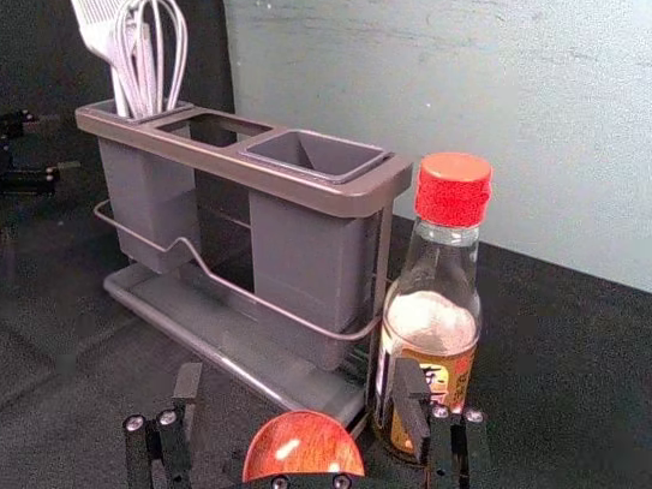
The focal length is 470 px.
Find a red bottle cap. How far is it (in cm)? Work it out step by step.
Location: (453, 182)
Endpoints: (418, 185), (490, 194)
Apparent size = sqrt((490 - 418)^2 + (194 - 185)^2) = 73 px
Actual size: about 2.9 cm
Depth = focal length * actual size / apparent size = 470 * 2.9 / 73 = 18.7 cm
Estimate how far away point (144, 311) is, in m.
0.35
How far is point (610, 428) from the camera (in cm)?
27.4
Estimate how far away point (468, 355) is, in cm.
22.1
